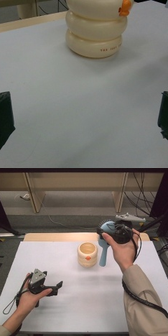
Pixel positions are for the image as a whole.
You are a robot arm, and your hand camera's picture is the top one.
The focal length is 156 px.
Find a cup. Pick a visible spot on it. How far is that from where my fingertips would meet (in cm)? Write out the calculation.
Where the fingertips would meet: at (86, 96), depth ≈ 11.4 cm
Cup: at (97, 32), depth ≈ 23.3 cm
Ahead = object depth - fingertip depth = 23.3 - 11.4 = 11.9 cm
Right of the fingertips ≈ 2.7 cm
Down from the fingertips ≈ -8.8 cm
Straight-line distance = √(ahead² + right² + down²) = √(11.9² + 2.7² + (-8.8)²) = 15.0 cm
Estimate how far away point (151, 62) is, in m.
0.276
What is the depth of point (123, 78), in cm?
24.2
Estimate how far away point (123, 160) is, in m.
0.153
